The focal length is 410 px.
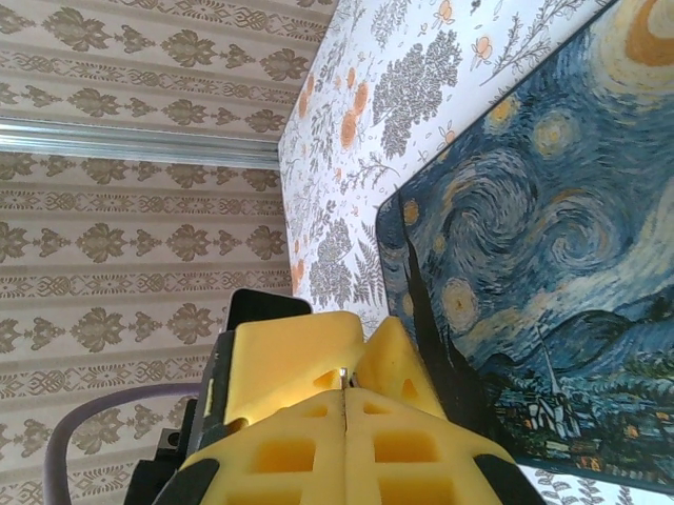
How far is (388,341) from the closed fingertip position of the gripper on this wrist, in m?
0.030

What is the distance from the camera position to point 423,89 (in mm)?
324

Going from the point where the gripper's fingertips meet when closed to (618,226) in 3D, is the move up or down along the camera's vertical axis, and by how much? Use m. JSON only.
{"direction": "up", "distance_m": 0.043}

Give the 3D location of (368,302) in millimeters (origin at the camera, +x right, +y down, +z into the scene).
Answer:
(28, 51, 420)

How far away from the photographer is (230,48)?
58.0 cm

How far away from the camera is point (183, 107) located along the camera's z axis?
0.682 m

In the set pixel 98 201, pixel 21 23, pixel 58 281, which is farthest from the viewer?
pixel 98 201

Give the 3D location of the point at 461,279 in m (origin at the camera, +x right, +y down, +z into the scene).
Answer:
(0.051, 0.011, 0.172)

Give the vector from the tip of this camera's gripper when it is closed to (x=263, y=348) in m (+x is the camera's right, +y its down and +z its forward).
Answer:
(-0.021, -0.011, 0.013)

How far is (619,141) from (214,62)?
60.7 cm

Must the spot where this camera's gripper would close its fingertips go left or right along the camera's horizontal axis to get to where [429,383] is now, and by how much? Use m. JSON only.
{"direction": "right", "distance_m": 0.023}

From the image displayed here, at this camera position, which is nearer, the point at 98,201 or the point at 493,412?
the point at 493,412

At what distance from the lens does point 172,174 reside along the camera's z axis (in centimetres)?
74.8

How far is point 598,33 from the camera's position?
115 millimetres

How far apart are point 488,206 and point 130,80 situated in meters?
0.631

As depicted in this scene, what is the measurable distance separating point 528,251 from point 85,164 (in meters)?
0.764

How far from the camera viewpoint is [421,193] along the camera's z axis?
0.647 ft

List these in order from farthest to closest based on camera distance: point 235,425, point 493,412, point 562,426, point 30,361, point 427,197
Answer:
1. point 30,361
2. point 427,197
3. point 493,412
4. point 562,426
5. point 235,425

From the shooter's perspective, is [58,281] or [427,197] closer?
[427,197]

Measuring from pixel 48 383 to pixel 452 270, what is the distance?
644mm

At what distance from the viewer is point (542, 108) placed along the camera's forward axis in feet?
0.436

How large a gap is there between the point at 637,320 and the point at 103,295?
0.704m

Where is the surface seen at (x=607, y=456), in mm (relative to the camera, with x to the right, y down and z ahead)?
(76, 58, 115)

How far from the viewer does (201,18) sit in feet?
1.725

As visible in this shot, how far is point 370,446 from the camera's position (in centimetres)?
6.7

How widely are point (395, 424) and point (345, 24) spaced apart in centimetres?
48.5

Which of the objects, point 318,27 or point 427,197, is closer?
point 427,197
